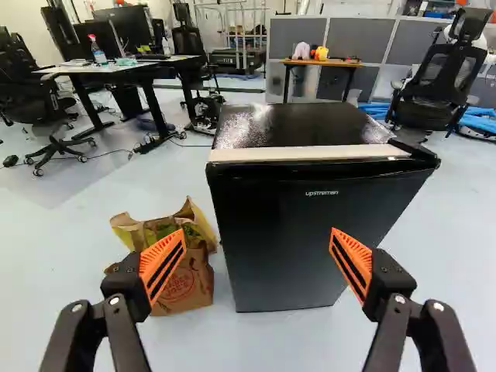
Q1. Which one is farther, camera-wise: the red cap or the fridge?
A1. the red cap

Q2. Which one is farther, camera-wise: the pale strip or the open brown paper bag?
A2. the open brown paper bag

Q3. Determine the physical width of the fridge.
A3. about 44.4 centimetres

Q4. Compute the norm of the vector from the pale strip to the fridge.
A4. about 20.3 centimetres

